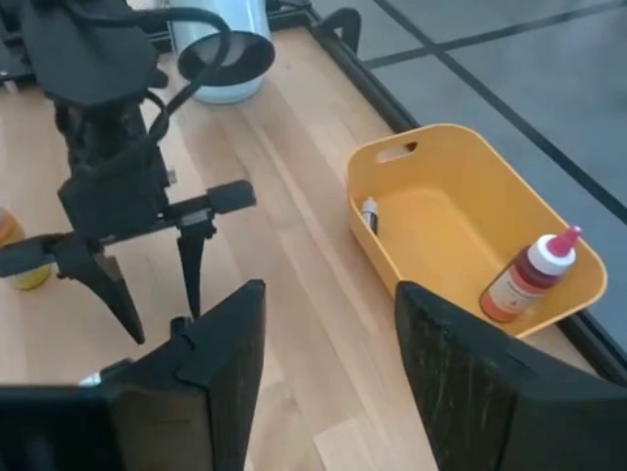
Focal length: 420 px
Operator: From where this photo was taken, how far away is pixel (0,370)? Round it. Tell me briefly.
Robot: The distance between the lens and pixel (0,370) is 0.33 meters.
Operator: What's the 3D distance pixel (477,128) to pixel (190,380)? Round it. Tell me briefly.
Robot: A straight line from pixel (477,128) to pixel (190,380) would be 2.02 meters long.
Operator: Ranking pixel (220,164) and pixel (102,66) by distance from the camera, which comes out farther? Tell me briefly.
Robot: Of pixel (220,164) and pixel (102,66), the one farther from the camera is pixel (220,164).
